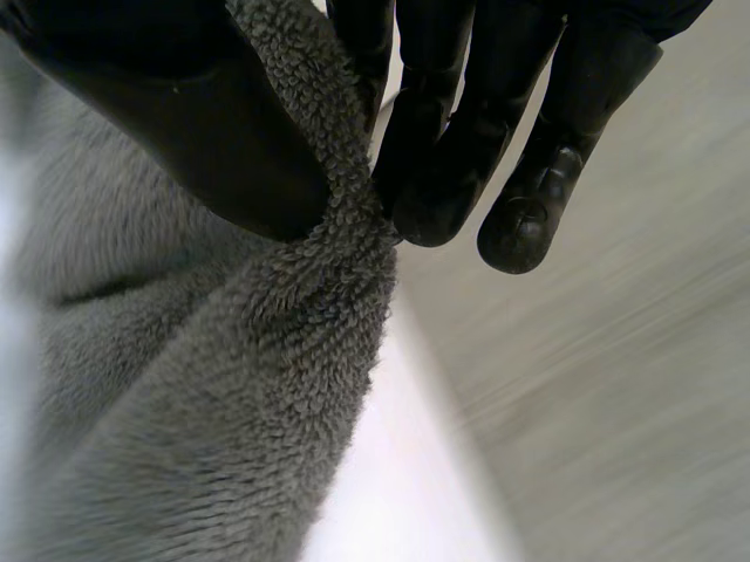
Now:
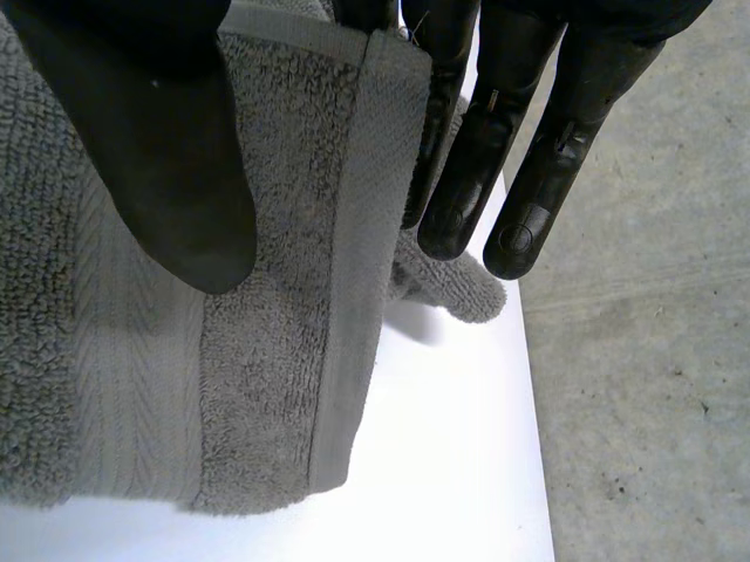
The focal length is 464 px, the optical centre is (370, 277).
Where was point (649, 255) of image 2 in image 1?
[535, 349]
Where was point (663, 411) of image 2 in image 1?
[596, 484]
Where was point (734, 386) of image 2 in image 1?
[636, 444]
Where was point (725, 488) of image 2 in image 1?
[666, 539]
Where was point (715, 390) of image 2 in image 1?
[625, 452]
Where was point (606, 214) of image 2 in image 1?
[491, 323]
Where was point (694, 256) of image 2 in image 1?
[567, 341]
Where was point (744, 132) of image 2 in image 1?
[563, 232]
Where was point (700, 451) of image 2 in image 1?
[635, 511]
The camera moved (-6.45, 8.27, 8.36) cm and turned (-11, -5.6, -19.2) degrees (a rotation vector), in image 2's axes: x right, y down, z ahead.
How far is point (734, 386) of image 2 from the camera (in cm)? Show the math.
Same point in image 1: (636, 444)
Lens distortion: small
Without the rotation = (636, 444) rotated by (11, 5.6, 19.2) degrees = (622, 439)
Shift in x = 622 - 734 = -112 px
Pixels from centre = 622 - 370 = 252 px
Depth = (focal length * move right - pixels from centre * move ahead) / shift = (464 * (-6.45) - 252 * 8.36) / (-112) = (-2992.8 - 2106.72) / (-112) = -5099.52 / (-112) = 45.5 cm
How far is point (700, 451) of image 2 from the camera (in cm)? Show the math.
Same point in image 1: (635, 511)
Lens distortion: small
Without the rotation = (635, 511) rotated by (11, 5.6, 19.2) degrees = (594, 494)
Shift in x = 594 - 700 = -106 px
Pixels from centre = 594 - 370 = 224 px
Depth = (focal length * move right - pixels from centre * move ahead) / shift = (464 * (-6.45) - 224 * 8.36) / (-106) = (-2992.8 - 1872.64) / (-106) = -4865.44 / (-106) = 45.9 cm
